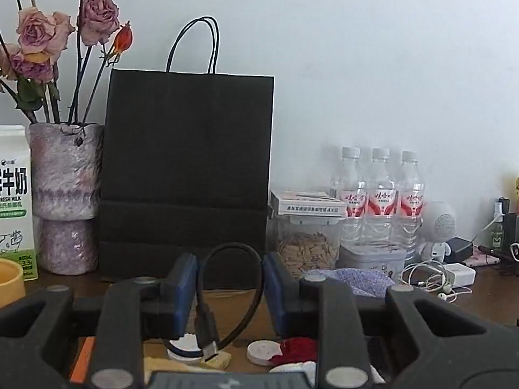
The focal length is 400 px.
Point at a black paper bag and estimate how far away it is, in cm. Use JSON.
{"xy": [188, 171], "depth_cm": 59.3}
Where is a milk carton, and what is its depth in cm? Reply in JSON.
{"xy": [7, 192], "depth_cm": 51.3}
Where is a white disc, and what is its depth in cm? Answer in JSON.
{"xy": [263, 351], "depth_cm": 39.0}
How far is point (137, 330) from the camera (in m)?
0.076
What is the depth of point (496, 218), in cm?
73.0
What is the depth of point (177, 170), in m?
0.592
